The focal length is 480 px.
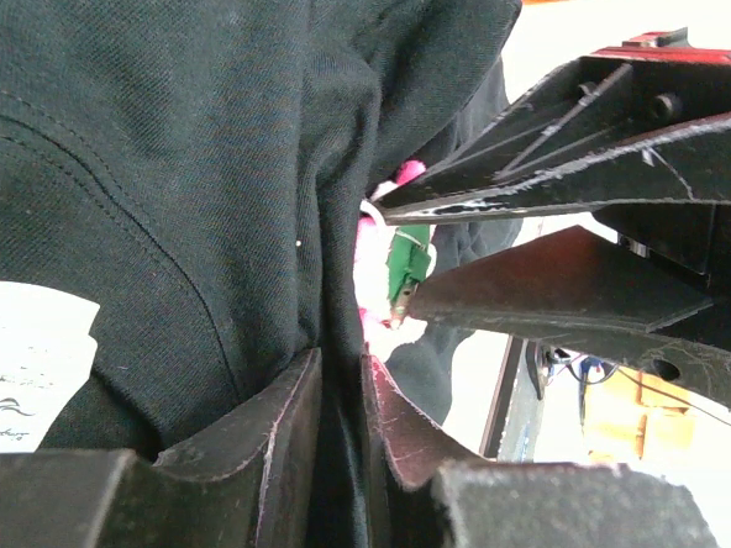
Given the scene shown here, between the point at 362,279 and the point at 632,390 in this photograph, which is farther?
the point at 632,390

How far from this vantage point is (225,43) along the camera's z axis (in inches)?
3.94

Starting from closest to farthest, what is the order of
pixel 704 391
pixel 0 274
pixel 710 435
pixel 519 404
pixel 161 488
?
pixel 161 488 < pixel 0 274 < pixel 704 391 < pixel 519 404 < pixel 710 435

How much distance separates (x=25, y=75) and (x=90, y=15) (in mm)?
16

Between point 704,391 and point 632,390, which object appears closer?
point 704,391

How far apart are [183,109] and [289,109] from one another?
24 mm

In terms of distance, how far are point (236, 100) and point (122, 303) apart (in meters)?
0.049

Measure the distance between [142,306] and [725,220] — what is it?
0.475 feet

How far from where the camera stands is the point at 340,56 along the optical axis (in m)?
0.129

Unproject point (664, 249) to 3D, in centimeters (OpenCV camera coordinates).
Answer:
(9.3, -0.7, 14.8)

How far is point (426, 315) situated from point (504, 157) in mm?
53

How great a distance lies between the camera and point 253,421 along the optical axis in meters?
0.089

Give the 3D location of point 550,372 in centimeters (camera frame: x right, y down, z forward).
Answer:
(19.9, 10.6, 51.6)

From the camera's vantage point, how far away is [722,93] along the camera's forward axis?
4.31 inches

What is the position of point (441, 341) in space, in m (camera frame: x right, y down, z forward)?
(0.040, 0.036, 0.256)

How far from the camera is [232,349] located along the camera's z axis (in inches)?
4.65

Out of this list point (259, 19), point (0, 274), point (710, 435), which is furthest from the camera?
point (710, 435)

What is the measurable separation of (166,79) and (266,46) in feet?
0.079

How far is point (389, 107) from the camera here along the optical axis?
0.153m

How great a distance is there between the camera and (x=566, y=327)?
0.448ft

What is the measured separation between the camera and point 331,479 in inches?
5.81

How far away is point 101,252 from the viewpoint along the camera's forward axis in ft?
0.291

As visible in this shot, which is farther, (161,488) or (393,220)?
(393,220)
